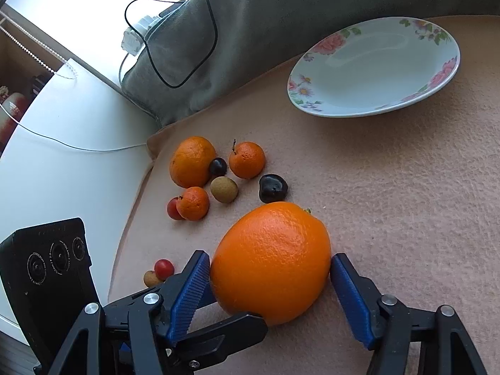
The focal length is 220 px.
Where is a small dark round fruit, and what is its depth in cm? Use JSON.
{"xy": [273, 187], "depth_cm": 17.5}
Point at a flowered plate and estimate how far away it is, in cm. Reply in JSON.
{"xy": [382, 65], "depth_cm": 16.9}
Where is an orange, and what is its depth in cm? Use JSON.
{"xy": [271, 262], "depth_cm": 9.5}
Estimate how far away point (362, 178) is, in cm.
14.3
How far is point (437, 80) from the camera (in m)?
0.105
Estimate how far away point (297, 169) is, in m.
0.188
